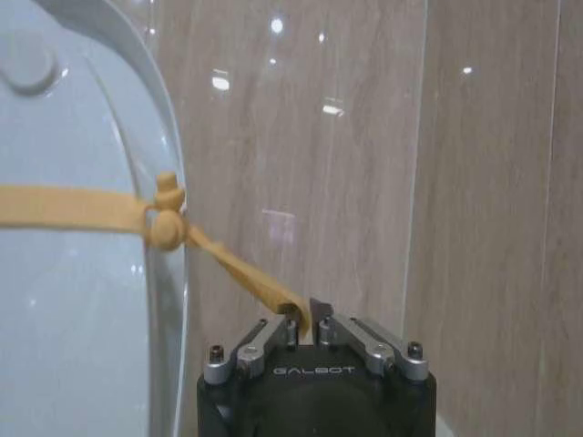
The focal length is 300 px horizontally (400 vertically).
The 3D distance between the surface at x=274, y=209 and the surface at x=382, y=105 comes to 30.3 cm.
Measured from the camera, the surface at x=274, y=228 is 63.2 cm away.
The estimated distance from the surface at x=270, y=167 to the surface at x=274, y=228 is 9.8 cm.
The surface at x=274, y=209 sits 63.3 cm from the camera.
